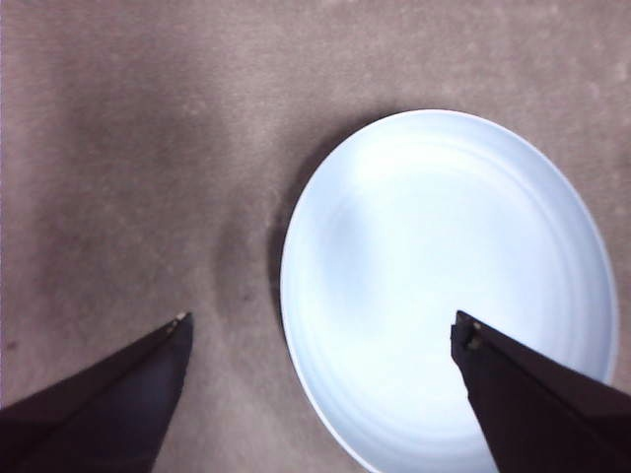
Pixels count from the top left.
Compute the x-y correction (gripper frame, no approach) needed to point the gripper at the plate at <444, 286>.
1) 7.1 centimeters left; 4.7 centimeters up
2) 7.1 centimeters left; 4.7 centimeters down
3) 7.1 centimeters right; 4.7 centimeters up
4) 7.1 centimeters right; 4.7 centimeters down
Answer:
4
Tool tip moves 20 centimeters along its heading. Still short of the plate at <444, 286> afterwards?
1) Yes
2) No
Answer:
2
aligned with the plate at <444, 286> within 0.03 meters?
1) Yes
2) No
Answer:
2
